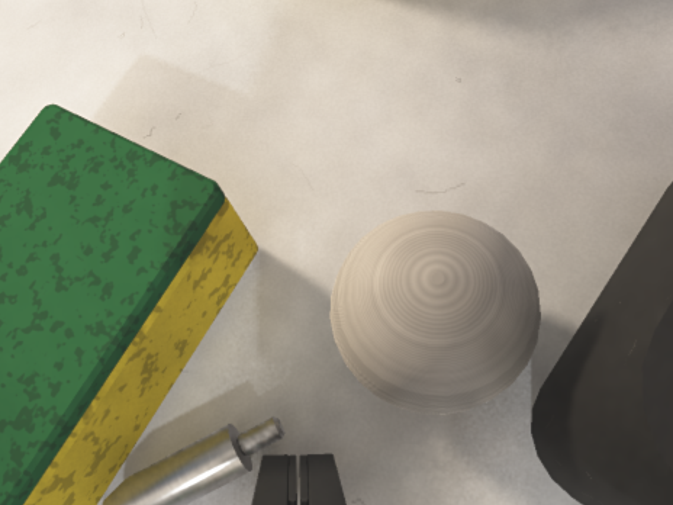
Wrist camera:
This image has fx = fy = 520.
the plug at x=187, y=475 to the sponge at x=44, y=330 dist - 4.5 centimeters
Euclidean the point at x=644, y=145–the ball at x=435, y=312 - 9.2 centimeters
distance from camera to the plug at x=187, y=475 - 11.4 centimeters
